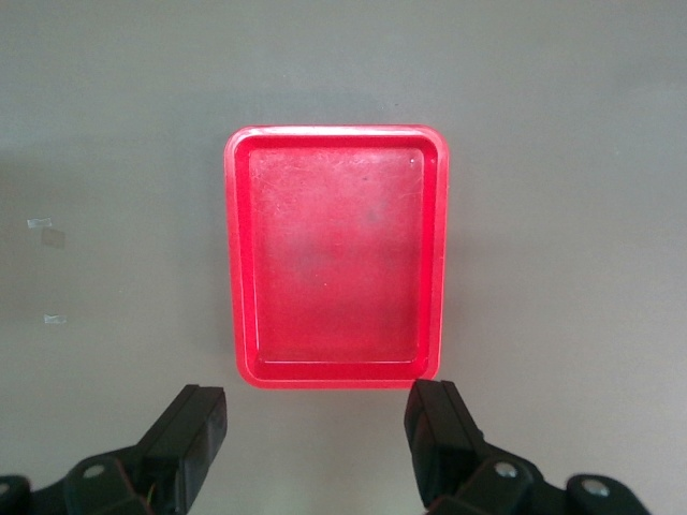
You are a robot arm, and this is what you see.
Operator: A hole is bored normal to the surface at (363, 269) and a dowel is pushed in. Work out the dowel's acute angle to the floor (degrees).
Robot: approx. 90°
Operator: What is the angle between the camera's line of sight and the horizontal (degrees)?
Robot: approx. 78°
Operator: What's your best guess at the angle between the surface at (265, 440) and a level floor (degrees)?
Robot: approx. 0°
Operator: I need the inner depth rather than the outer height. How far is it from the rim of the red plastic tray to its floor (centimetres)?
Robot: approx. 2.7 cm
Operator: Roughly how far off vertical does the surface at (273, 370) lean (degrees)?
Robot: approx. 26°
